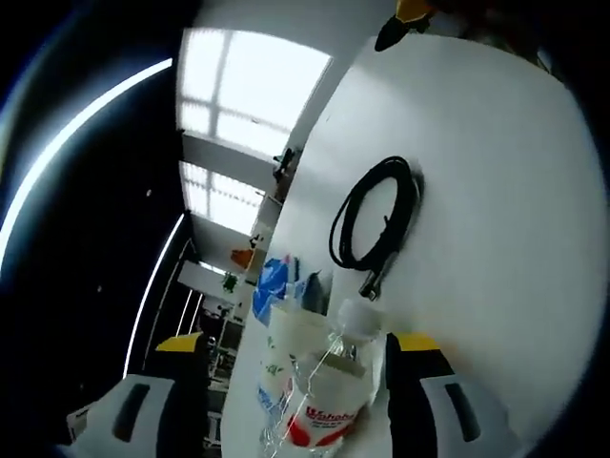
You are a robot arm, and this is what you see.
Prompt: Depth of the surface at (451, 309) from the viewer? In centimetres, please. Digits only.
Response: 9

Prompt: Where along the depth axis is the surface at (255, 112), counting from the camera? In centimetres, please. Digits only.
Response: 225

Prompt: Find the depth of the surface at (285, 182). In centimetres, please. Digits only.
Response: 275

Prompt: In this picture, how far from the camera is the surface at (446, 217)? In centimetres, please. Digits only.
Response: 12

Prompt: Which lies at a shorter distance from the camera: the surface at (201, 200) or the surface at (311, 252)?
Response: surface at (311, 252)

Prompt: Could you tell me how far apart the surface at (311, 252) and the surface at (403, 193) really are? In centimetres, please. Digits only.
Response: 25

